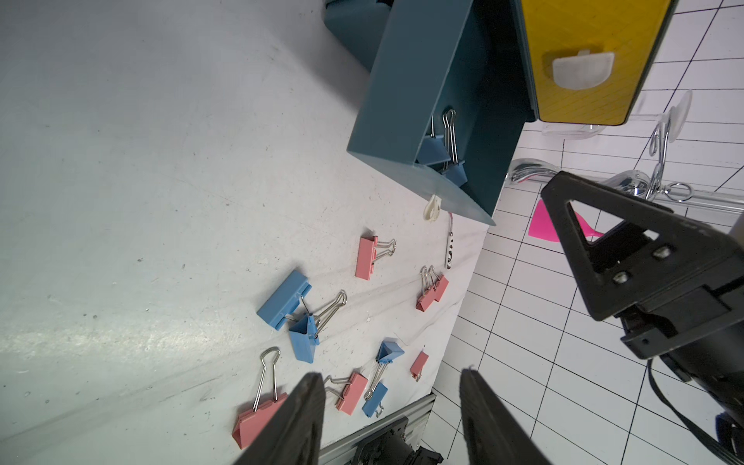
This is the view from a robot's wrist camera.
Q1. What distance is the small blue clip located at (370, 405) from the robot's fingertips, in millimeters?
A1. 435 mm.

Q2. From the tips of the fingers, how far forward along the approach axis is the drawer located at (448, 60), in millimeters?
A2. 106 mm.

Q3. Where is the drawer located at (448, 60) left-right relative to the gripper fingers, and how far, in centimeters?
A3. Right: 3.5 cm.

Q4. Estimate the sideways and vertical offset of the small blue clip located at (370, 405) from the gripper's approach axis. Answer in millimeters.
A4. Left: 25 mm, then down: 374 mm.

